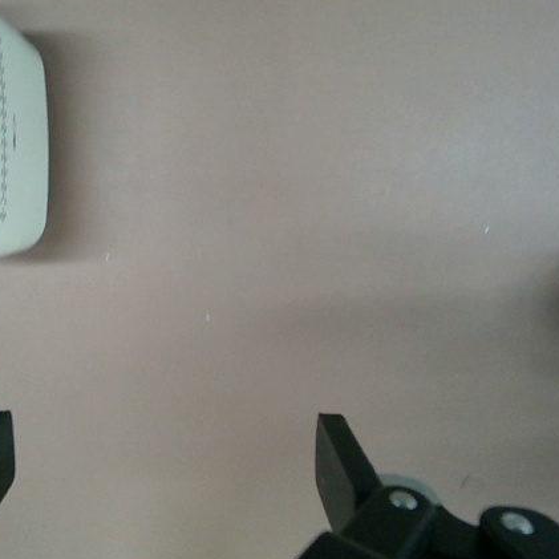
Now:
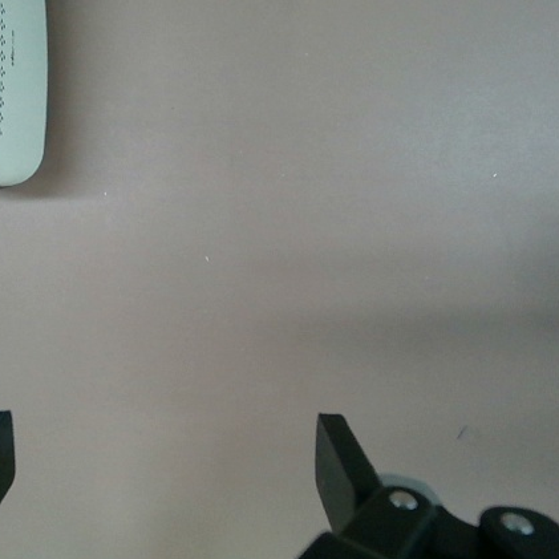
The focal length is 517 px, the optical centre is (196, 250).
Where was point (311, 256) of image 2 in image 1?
[309, 313]
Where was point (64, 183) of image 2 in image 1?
[67, 248]
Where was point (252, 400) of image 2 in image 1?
[257, 454]
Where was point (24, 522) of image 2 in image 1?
out of view
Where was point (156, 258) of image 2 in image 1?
[158, 318]
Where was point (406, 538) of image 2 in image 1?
on the gripper
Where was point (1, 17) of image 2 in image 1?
[3, 107]
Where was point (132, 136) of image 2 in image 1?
[131, 201]
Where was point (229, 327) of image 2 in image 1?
[231, 383]
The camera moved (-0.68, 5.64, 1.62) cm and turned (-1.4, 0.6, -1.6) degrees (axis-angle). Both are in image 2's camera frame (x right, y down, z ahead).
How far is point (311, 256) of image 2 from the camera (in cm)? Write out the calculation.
In image 1: (309, 313)
Lens distortion: small
Without the rotation = (309, 313) rotated by (1.4, -0.6, 1.6) degrees = (301, 303)
Shift in y = 303 - 256 = 47 px
Pixels from centre = 303 - 250 = 53 px
Depth = (focal length * move down - pixels from centre * move ahead) / shift = (517 * 5.64 - 53 * 1.62) / 47 = (2915.88 - 85.86) / 47 = 2830.02 / 47 = 60.2 cm
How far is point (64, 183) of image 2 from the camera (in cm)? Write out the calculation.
In image 1: (67, 248)
Lens distortion: small
Without the rotation = (67, 248) rotated by (1.4, -0.6, 1.6) degrees = (61, 232)
Shift in y = 232 - 183 = 49 px
Pixels from centre = 232 - 250 = -18 px
Depth = (focal length * move down - pixels from centre * move ahead) / shift = (517 * 5.64 - (-18) * 1.62) / 49 = (2915.88 - (-29.16)) / 49 = 2945.04 / 49 = 60.1 cm
